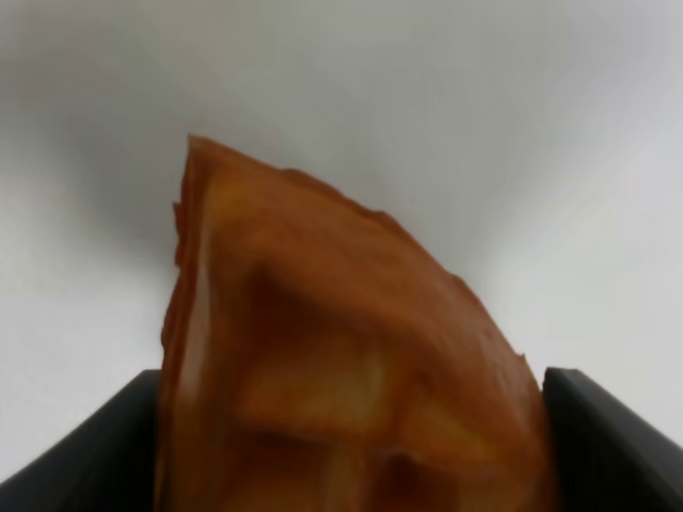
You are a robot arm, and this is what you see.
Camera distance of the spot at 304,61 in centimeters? 15.0 centimetres.
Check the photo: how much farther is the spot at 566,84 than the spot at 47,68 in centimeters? 2.7 centimetres.
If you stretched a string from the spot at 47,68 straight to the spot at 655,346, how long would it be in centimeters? 18.0 centimetres.
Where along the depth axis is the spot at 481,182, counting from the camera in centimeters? 16.8 centimetres.
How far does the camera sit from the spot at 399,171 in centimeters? 16.2 centimetres.
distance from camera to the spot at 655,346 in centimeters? 19.5 centimetres.
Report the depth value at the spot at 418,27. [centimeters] 15.4 centimetres.
